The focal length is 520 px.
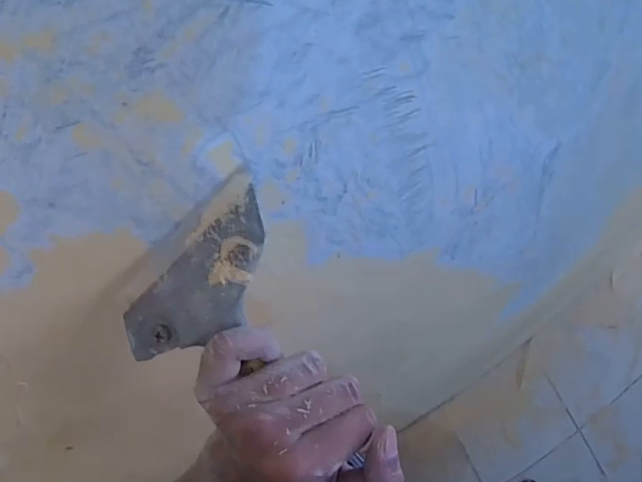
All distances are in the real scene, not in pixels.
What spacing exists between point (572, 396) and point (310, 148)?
1.42 m

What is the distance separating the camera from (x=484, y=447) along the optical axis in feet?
4.49

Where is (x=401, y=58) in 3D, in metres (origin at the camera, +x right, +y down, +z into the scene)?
(0.042, -0.086, 0.241)

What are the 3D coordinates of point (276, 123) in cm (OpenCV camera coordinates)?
(-1.9, -5.2, 22.7)

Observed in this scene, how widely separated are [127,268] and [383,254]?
8.06 inches

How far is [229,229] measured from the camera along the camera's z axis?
0.24 meters

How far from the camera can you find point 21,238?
7.74 inches

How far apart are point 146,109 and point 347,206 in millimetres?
156

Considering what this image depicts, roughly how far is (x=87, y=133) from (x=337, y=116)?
119mm

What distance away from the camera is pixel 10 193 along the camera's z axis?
17.6cm

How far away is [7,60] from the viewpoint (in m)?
0.14

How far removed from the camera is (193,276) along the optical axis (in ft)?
0.80

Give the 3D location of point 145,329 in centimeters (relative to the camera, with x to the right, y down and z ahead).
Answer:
(-8.8, 4.6, 25.2)

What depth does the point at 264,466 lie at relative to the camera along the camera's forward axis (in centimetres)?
22.3

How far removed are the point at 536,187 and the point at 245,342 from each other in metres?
0.35

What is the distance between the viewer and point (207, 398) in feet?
0.79

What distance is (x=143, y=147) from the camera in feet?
0.65
